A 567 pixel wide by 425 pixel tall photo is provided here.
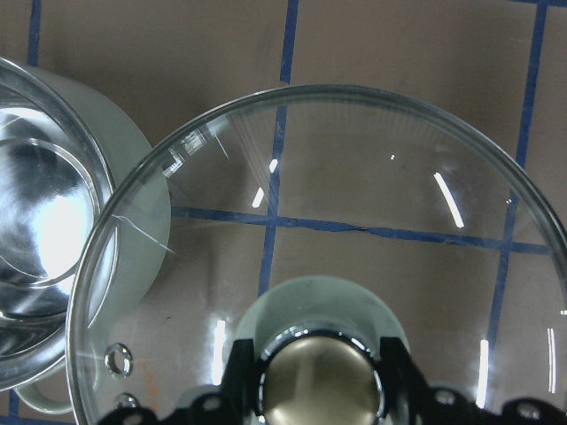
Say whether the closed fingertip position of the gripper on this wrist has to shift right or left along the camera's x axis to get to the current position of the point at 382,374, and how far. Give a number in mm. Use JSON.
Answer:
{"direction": "right", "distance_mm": 21}

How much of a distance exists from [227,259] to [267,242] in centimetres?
4.2

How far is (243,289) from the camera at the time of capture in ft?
1.319

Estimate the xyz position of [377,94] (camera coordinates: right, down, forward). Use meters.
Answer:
(0.043, -0.055, 0.192)

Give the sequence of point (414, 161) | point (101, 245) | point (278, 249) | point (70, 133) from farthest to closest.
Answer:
point (278, 249)
point (414, 161)
point (70, 133)
point (101, 245)

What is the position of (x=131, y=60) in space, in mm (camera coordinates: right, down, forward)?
(-146, -145, 392)

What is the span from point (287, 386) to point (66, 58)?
391mm

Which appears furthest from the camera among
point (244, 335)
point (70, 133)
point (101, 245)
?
point (70, 133)

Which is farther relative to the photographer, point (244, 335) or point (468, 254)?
point (468, 254)

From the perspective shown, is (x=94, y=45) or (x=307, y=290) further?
(x=94, y=45)

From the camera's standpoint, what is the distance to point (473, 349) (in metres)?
0.416

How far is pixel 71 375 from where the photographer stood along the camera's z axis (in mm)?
195

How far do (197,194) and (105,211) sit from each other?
0.169 m

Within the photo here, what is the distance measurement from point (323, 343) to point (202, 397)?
0.136 feet

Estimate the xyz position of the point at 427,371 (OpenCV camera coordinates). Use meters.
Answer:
(0.144, 0.162, 0.419)

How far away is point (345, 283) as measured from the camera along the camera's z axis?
15.8 centimetres

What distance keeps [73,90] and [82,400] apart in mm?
213

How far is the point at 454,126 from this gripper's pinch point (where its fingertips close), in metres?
0.122

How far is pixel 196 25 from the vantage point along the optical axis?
389 millimetres

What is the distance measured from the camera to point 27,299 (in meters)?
0.361

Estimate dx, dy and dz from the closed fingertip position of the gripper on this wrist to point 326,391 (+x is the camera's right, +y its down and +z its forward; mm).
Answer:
(1, -1, -31)

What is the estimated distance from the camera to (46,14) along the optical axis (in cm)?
38.8

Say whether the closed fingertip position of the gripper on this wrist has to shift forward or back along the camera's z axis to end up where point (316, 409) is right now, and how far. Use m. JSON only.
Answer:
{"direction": "back", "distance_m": 0.032}

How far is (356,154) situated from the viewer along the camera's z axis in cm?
38.6

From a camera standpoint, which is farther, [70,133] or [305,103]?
[70,133]

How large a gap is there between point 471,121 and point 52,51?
1.334ft

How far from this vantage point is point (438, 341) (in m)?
0.416
